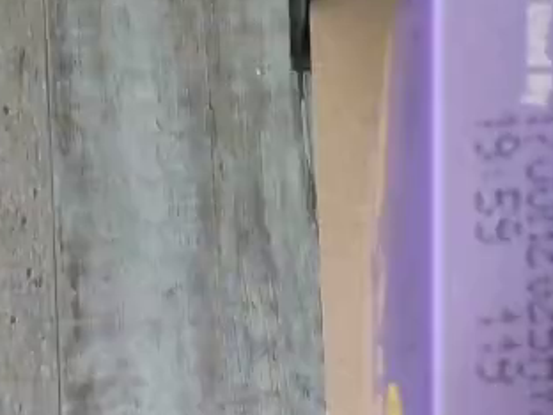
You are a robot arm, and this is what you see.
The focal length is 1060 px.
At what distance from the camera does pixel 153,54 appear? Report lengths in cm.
around 37.2cm
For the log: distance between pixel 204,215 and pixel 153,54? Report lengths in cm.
around 5.9cm
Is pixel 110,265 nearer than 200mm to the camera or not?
no
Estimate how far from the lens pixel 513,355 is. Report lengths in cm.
around 9.4cm
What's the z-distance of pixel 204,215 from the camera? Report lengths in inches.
around 14.6in
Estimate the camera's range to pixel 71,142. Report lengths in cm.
around 37.1cm
